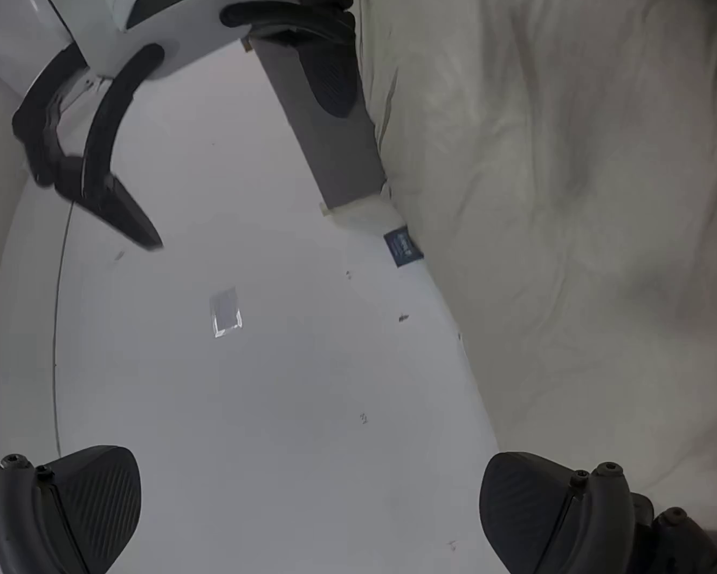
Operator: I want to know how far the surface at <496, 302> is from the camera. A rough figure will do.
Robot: 68 centimetres
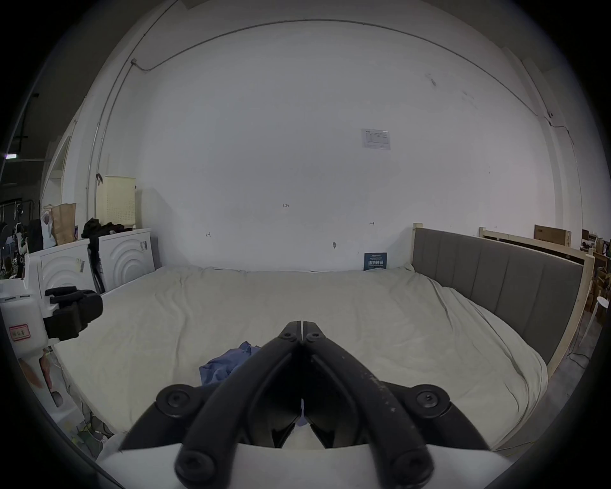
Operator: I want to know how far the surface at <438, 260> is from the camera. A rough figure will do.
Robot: 82 centimetres
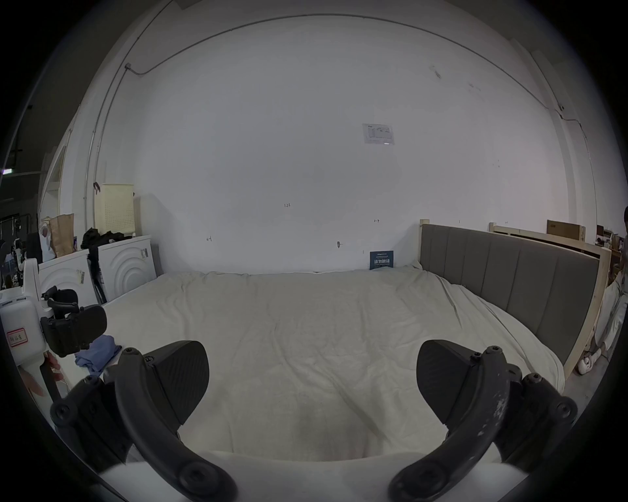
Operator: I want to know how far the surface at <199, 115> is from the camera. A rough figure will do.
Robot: 109 centimetres
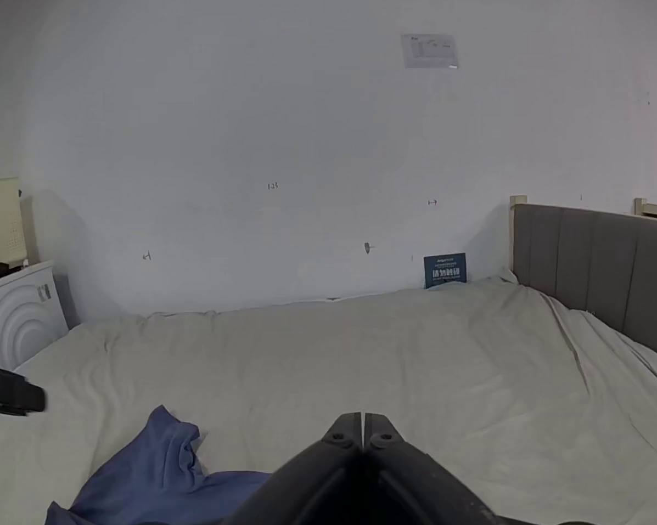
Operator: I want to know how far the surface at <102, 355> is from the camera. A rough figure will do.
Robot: 84 centimetres
